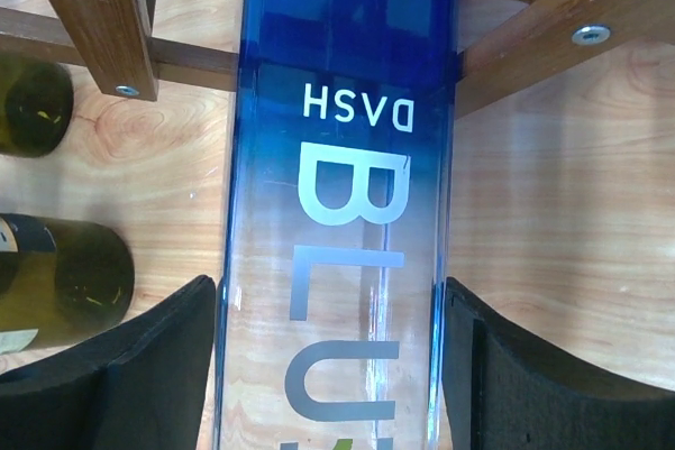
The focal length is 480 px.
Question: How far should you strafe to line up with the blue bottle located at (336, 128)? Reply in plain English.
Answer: 0.3 centimeters right or so.

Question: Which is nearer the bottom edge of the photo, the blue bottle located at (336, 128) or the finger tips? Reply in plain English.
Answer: The finger tips are nearer the bottom of the photo than the blue bottle located at (336, 128).

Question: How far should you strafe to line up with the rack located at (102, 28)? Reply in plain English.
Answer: 5.9 centimeters left or so.

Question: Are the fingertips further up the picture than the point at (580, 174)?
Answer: No.

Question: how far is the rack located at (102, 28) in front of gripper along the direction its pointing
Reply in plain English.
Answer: About 4.0 centimeters, forward only.

